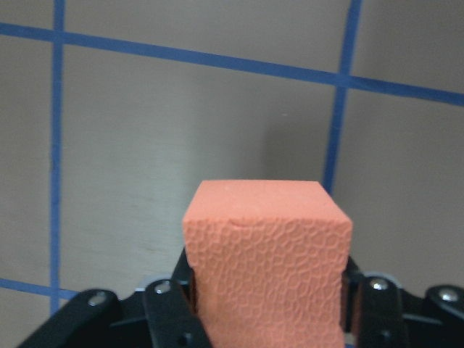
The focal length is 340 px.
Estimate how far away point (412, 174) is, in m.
0.29
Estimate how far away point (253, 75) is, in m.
0.28
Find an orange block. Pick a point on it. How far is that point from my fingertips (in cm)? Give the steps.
Where the fingertips would meet: at (262, 255), depth ≈ 15.9 cm
Orange block: at (268, 241), depth ≈ 12.4 cm
Ahead = object depth − fingertip depth = 12.4 − 15.9 = -3.5 cm
Right of the fingertips ≈ 0.0 cm
Down from the fingertips ≈ -1.4 cm
Total distance = √(ahead² + right² + down²) = √((-3.5)² + 0.0² + (-1.4)²) = 3.8 cm
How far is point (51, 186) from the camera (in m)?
0.31
